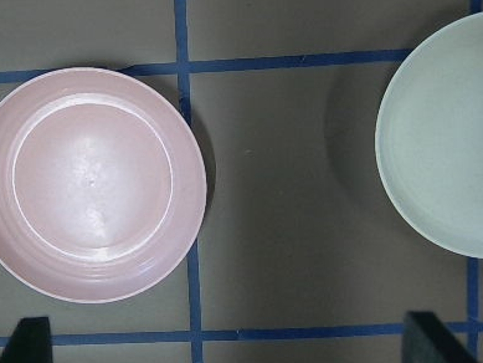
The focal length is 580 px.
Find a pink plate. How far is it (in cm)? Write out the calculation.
Position in the image: (88, 170)
Edges: (87, 68), (87, 302)
Apparent size = 302 - 68 = 234 px
Physical size ~ 20.6 cm
Depth = focal length * physical size / apparent size = 580 * 20.6 / 234 = 51.1 cm
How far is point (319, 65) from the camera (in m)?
0.486
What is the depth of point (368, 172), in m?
0.495
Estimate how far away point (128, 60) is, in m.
0.495
